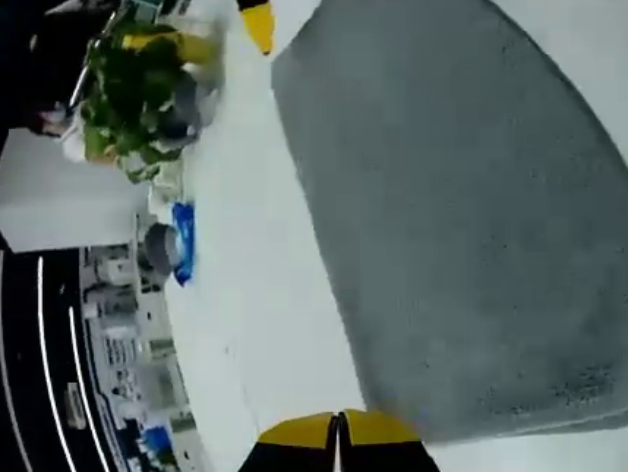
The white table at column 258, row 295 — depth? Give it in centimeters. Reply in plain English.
Seen from the camera, the white table at column 258, row 295 lies at a depth of 35.7 centimeters.
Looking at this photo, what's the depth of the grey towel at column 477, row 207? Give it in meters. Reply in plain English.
The grey towel at column 477, row 207 is at a depth of 0.143 meters.
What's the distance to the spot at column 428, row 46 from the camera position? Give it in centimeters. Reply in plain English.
Relative to the camera, the spot at column 428, row 46 sits at a depth of 16.4 centimeters.
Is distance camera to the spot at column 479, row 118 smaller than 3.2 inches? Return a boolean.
False
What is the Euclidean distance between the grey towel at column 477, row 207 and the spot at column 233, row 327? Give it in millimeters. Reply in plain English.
From the grey towel at column 477, row 207 to the spot at column 233, row 327 it is 383 millimeters.
